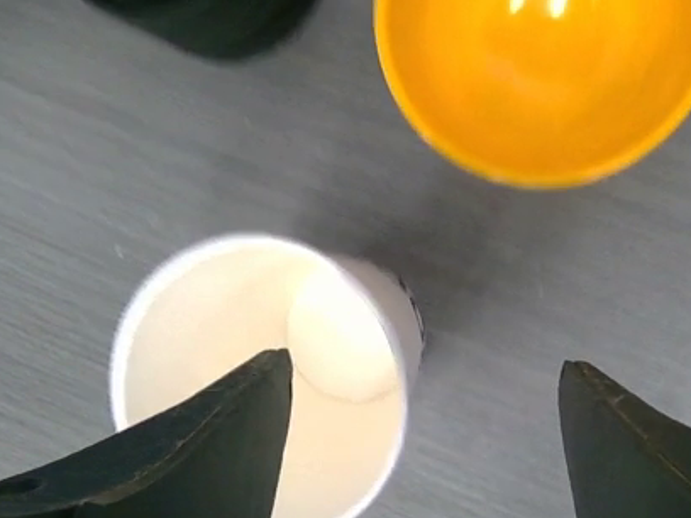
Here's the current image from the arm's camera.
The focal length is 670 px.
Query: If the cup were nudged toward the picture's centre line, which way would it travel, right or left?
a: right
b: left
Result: a: right
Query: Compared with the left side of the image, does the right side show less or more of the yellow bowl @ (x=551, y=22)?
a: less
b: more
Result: b: more
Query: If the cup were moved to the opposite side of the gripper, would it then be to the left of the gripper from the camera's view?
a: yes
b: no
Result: b: no
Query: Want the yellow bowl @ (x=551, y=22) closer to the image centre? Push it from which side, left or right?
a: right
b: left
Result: a: right
